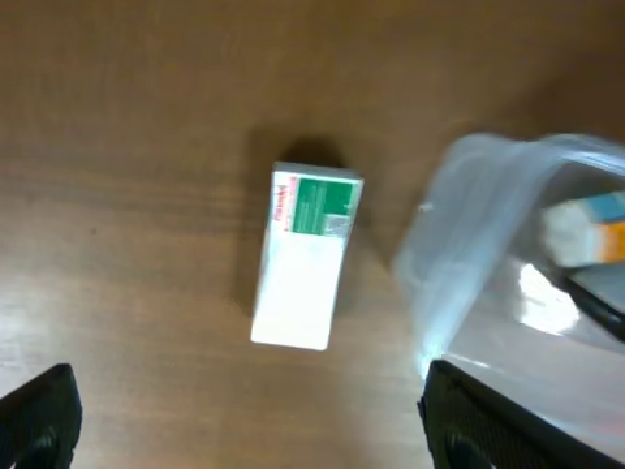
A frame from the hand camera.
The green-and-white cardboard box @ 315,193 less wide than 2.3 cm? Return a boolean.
false
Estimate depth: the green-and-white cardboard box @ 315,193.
about 24.0 cm
